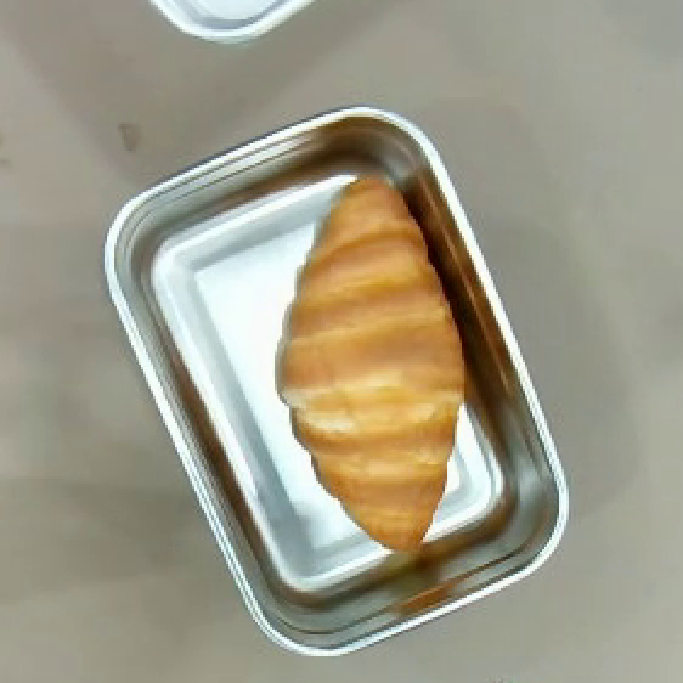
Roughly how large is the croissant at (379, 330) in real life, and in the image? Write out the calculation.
True span ~ 12.2 cm
Edge pixels: (344, 509), (405, 204)
Span in the image = sqrt((405 - 344)**2 + (509 - 204)**2) = 311 px
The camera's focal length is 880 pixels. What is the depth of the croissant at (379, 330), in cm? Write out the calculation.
Depth = focal length * true span / span in the image = 880 * 12.2 / 311 = 34.5 cm
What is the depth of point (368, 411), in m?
0.32
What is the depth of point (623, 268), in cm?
35.3
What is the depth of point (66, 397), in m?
0.37
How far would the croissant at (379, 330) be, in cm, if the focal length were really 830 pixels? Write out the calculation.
Depth = focal length * true span / span in the image = 830 * 12.2 / 311 = 32.6 cm
